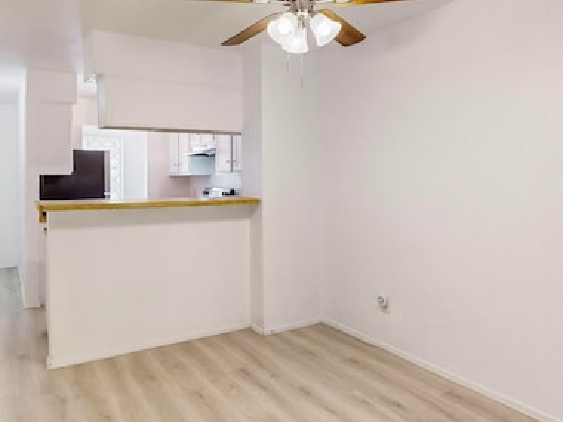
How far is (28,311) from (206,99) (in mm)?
2694

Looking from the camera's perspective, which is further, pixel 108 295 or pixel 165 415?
pixel 108 295

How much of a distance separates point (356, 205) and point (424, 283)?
31.9 inches

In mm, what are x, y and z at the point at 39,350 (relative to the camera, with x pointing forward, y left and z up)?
(3123, 1830, -1040)

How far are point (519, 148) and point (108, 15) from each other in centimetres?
266

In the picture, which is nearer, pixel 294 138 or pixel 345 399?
pixel 345 399

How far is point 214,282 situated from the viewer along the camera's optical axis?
11.8ft

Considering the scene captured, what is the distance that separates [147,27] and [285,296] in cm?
244

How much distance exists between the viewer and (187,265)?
3.48 meters

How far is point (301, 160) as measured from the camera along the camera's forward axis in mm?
3735

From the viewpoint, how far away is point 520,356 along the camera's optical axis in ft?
8.40

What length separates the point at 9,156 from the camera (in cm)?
565

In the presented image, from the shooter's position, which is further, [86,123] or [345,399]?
[86,123]

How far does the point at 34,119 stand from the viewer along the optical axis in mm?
3968

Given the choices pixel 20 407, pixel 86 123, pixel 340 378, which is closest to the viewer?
pixel 20 407

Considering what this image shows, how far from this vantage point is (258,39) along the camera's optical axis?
328 centimetres

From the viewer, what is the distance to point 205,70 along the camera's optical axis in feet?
11.4

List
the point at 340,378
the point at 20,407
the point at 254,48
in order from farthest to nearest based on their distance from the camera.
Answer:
the point at 254,48 > the point at 340,378 > the point at 20,407

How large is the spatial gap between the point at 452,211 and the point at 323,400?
141cm

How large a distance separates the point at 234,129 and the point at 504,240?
7.21 feet

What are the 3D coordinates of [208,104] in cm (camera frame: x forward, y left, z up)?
(354, 64, 92)

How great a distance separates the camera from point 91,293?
3.03 metres

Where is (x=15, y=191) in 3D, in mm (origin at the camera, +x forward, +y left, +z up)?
(5696, 3793, 278)
